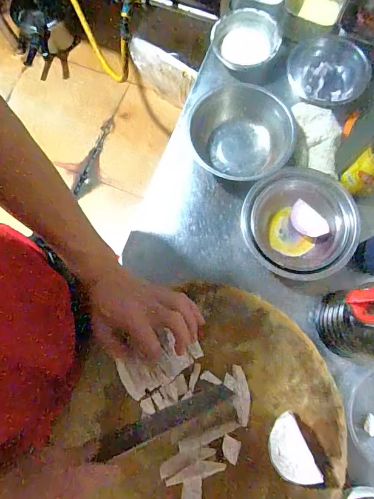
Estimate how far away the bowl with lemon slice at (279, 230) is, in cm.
57.1
